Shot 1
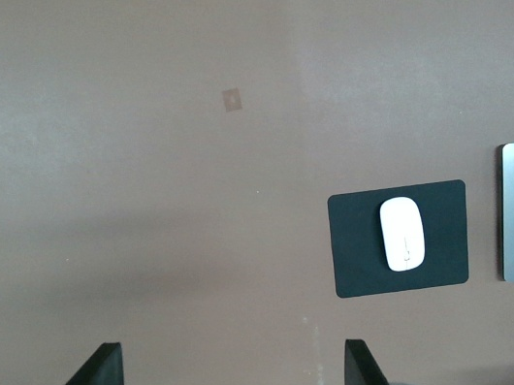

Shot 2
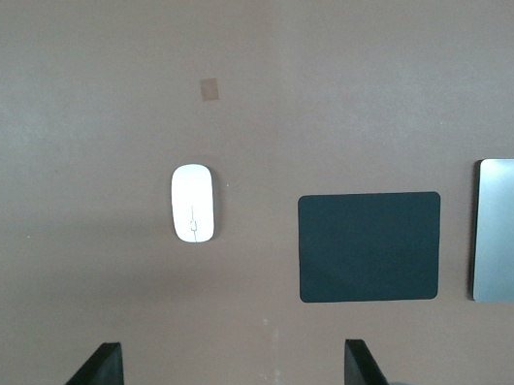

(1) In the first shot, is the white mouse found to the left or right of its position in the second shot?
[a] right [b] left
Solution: a
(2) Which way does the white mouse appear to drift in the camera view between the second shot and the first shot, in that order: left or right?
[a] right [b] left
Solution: a
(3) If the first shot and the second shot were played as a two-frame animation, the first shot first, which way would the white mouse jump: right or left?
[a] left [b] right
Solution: a
